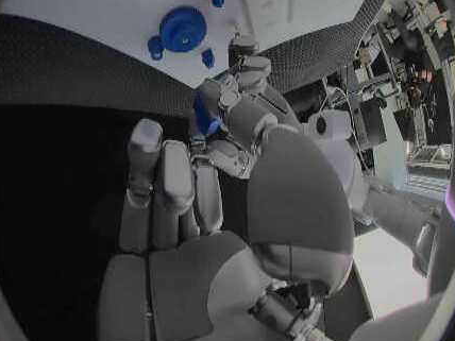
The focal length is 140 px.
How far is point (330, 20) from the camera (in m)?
0.180
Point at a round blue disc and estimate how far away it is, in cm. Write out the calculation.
Position in the image: (183, 28)
Edge pixels: (182, 6), (182, 52)
Size in pixels = 52 − 6 = 46 px
Actual size ≈ 4.7 cm
Distance = focal length × actual size / size in pixels = 140 × 4.7 / 46 = 14.3 cm
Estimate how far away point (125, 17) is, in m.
0.108
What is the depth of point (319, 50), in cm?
28.3
